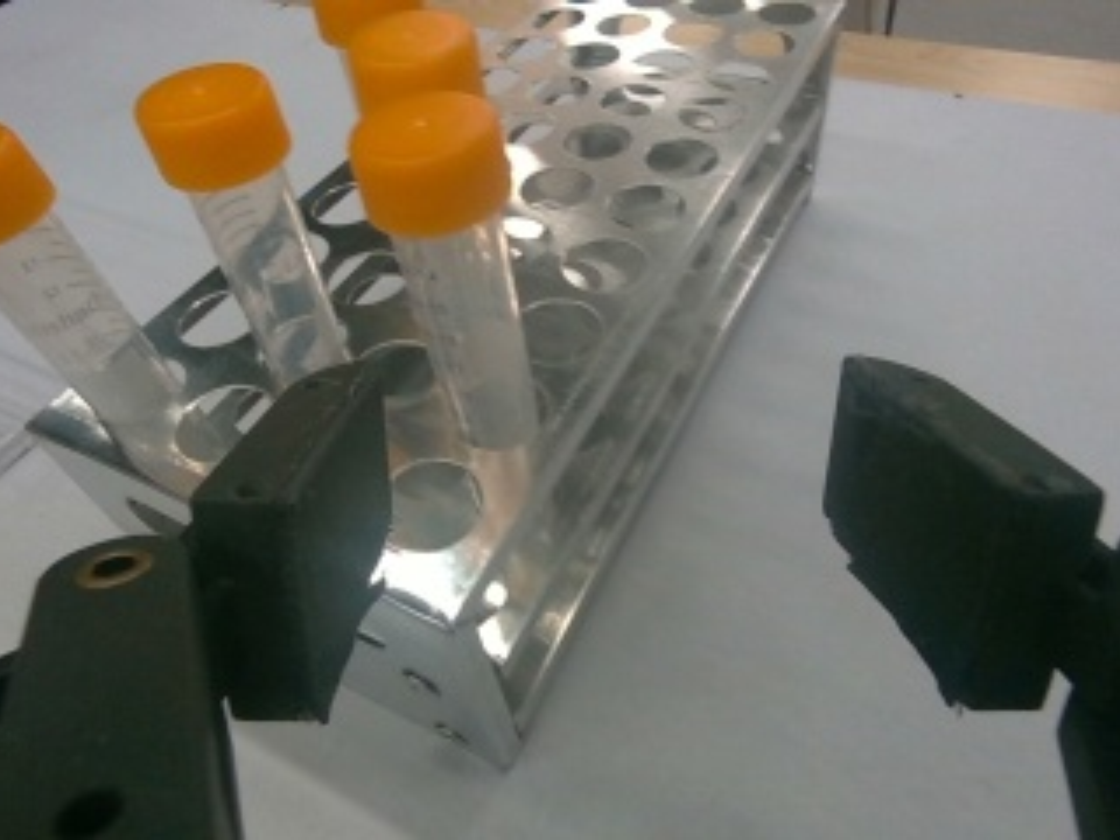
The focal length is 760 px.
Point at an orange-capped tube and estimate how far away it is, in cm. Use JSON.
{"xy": [428, 166], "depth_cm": 10.0}
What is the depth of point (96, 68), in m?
0.441
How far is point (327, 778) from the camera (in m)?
0.171
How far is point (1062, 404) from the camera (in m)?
0.228
